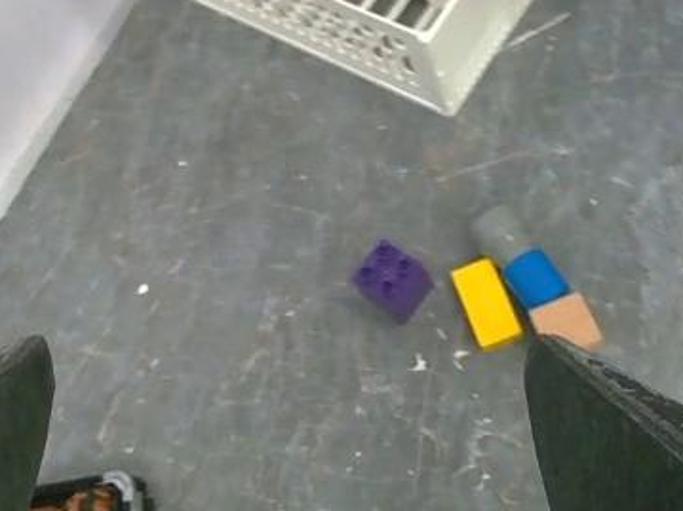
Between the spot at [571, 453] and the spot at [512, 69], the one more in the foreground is the spot at [571, 453].
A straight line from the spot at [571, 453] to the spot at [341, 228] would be 42.2 cm long.
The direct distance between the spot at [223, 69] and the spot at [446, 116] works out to 18.0 cm.
